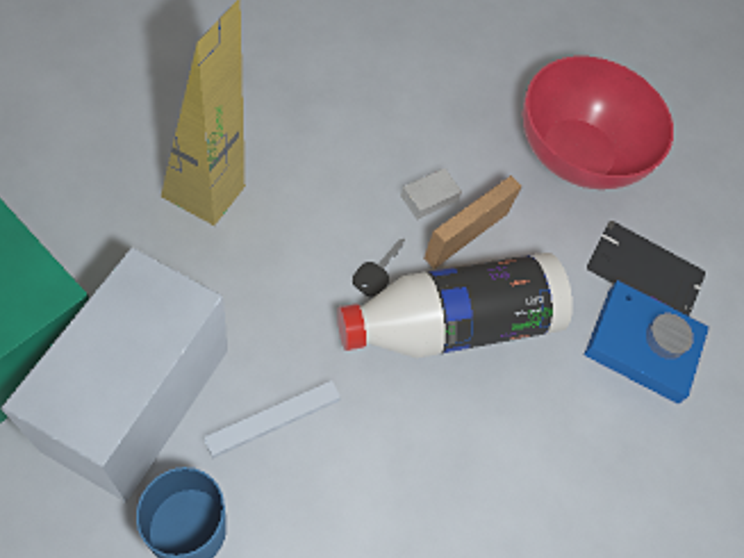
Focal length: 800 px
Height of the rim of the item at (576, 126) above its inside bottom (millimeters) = 48 mm
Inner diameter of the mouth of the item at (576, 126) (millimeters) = 118 mm
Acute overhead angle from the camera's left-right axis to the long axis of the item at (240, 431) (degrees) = 27°
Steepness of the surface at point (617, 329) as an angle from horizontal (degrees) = 0°
